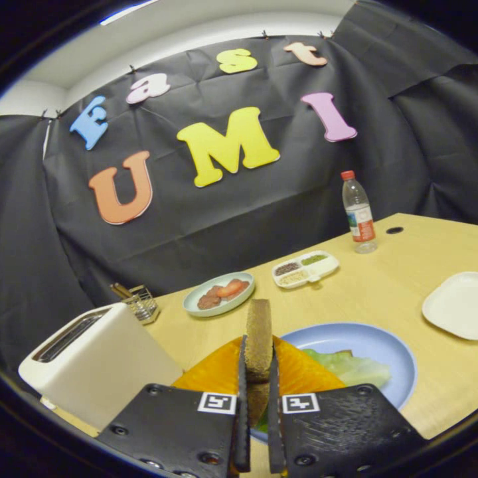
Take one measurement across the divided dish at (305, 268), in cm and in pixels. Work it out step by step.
Real span ≈ 17.0 cm
Edge pixels: (274, 281), (336, 258)
Apparent span = √((336 - 274)² + (281 - 258)²) = 66 px
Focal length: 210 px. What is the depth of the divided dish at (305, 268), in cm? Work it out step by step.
Distance = focal length · real span / apparent span = 210 · 17.0 / 66 = 54.1 cm
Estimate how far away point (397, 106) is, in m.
0.676
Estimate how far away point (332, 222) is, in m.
0.851
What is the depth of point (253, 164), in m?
0.783
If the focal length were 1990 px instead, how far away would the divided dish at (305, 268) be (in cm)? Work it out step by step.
Distance = focal length · real span / apparent span = 1990 · 17.0 / 66 = 512.6 cm
